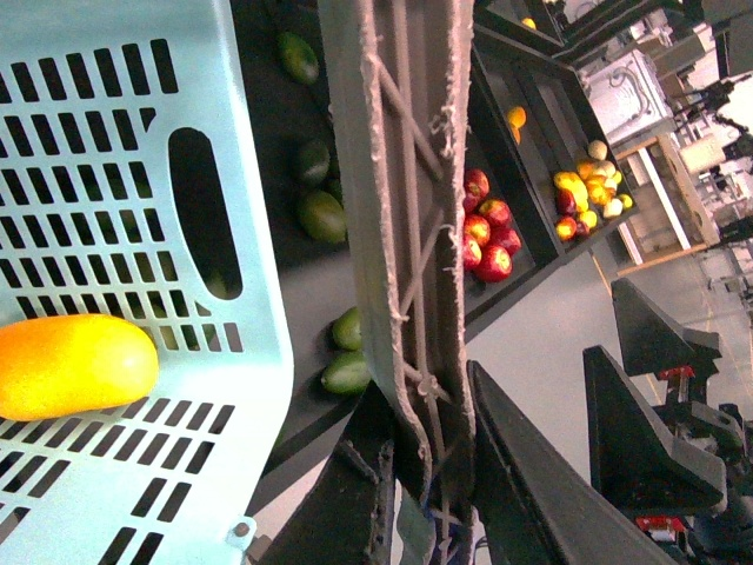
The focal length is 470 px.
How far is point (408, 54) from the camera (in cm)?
6.3
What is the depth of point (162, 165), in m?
0.241
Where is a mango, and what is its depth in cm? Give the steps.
Location: (72, 366)
Opposite edges: (73, 314), (81, 412)
Size in the image = sqrt((81 - 73)^2 + (412 - 314)^2) = 98 px
Real size: about 5.4 cm
Distance = focal length * real size / size in the image = 470 * 5.4 / 98 = 25.9 cm
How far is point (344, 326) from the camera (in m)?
0.578
